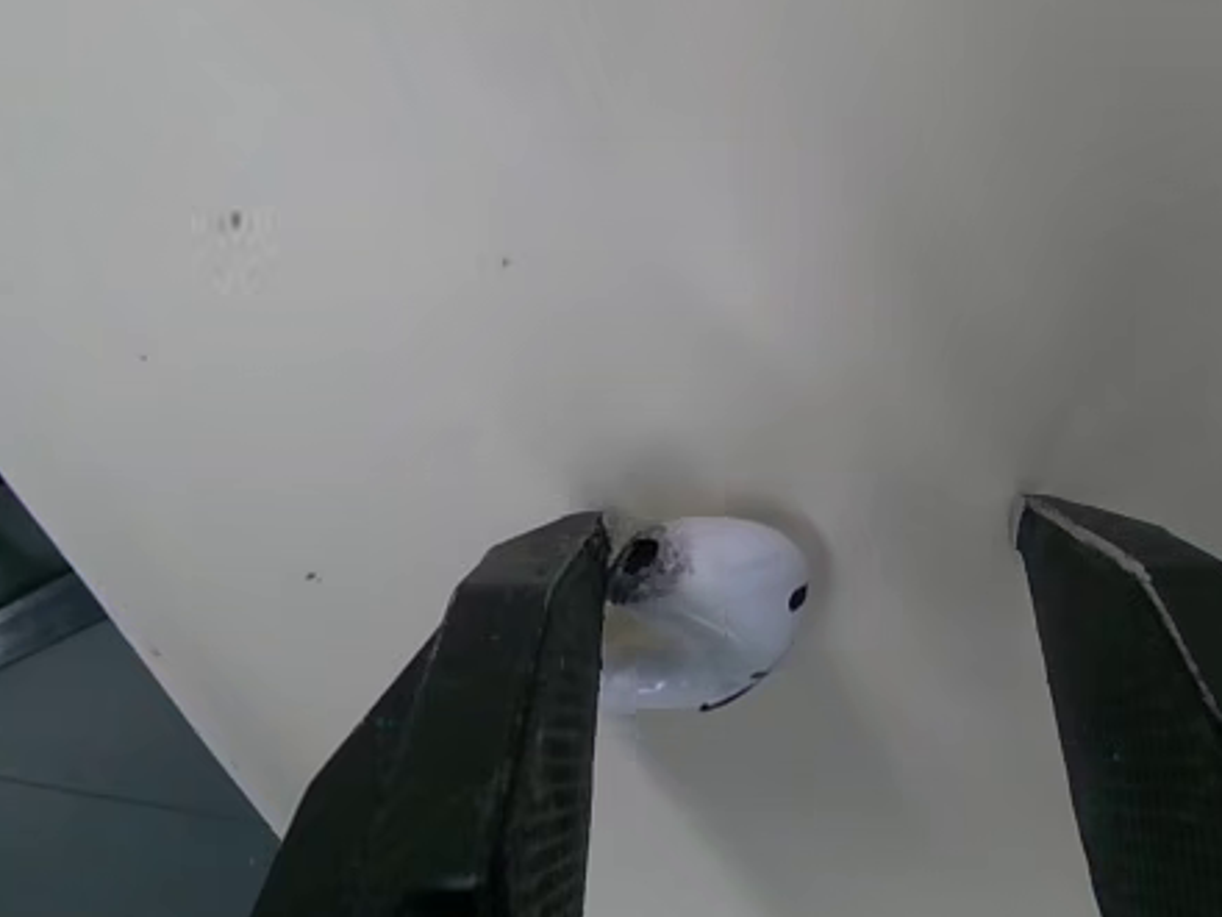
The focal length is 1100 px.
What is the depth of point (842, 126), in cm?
9.3
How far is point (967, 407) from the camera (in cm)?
10.1
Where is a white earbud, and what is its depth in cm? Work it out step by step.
Pixel: (709, 593)
Endpoints: (704, 518), (704, 709)
Size in pixels = 709 − 518 = 191 px
True size ≈ 1.9 cm
Depth = focal length × true size / size in pixels = 1100 × 1.9 / 191 = 10.9 cm
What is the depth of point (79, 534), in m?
0.118
